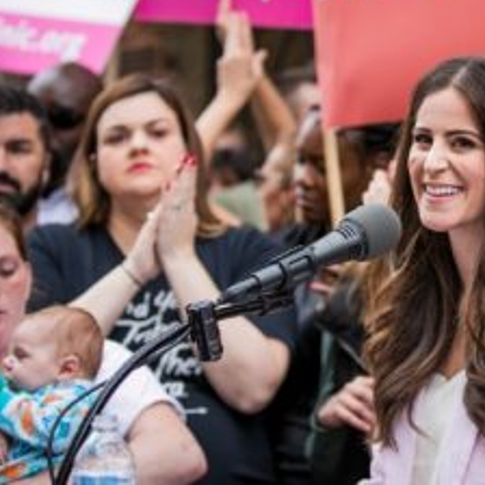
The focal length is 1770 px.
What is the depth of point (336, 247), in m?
3.57
